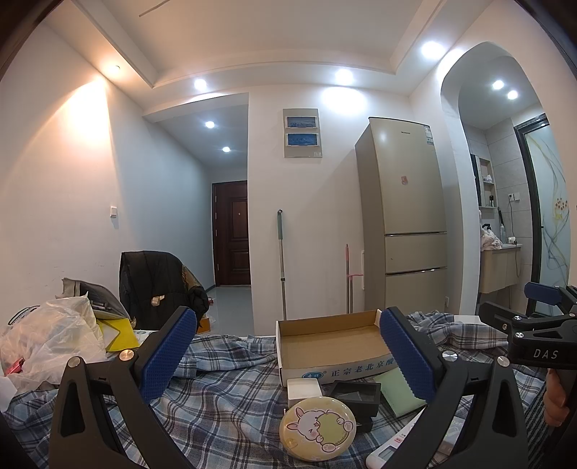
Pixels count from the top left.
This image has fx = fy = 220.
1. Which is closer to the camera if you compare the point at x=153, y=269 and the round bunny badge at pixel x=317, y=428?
The round bunny badge at pixel x=317, y=428 sits closer.
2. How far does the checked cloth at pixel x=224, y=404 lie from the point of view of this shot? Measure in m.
0.219 metres, roughly.
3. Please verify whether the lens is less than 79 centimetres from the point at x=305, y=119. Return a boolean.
False
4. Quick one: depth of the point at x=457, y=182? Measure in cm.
The camera is 133.5 centimetres from the point at x=457, y=182.
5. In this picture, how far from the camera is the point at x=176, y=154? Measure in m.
2.767 metres.
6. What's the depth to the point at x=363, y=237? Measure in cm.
175.2 centimetres.
